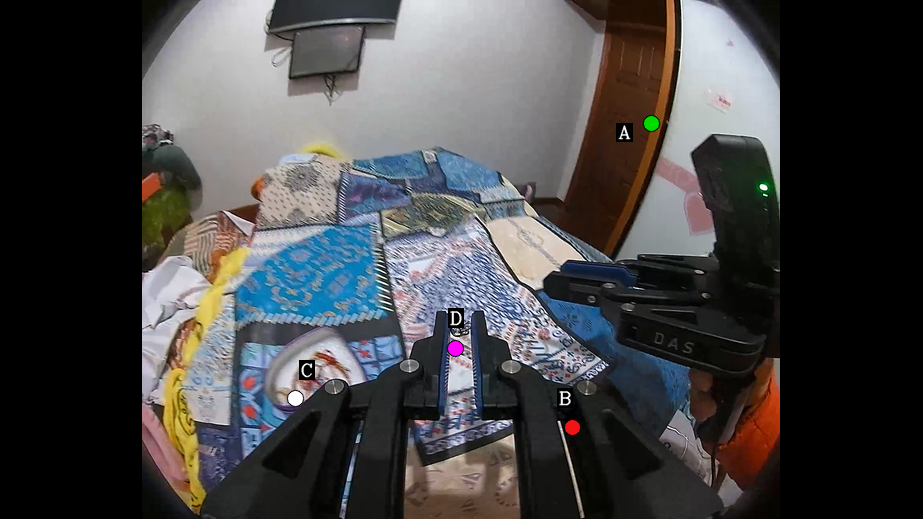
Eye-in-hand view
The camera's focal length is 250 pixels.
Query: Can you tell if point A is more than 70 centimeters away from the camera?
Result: Yes.
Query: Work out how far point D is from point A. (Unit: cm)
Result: 193.4 centimeters.
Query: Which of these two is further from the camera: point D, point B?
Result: Point D.
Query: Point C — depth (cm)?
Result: 14.6 centimeters.
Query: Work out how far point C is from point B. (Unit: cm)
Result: 20.6 centimeters.
